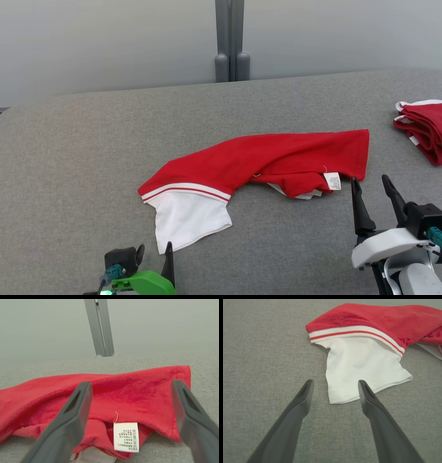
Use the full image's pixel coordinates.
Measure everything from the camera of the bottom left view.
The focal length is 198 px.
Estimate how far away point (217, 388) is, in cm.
30.7
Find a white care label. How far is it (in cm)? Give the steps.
Position in the image: (126, 437)
Edges: (126, 422), (126, 451)
Size in the image = 451 - 422 = 29 px
Physical size ~ 2.9 cm
Depth = focal length * physical size / size in the image = 198 * 2.9 / 29 = 19.8 cm
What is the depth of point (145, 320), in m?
0.71
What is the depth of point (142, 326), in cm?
72.5
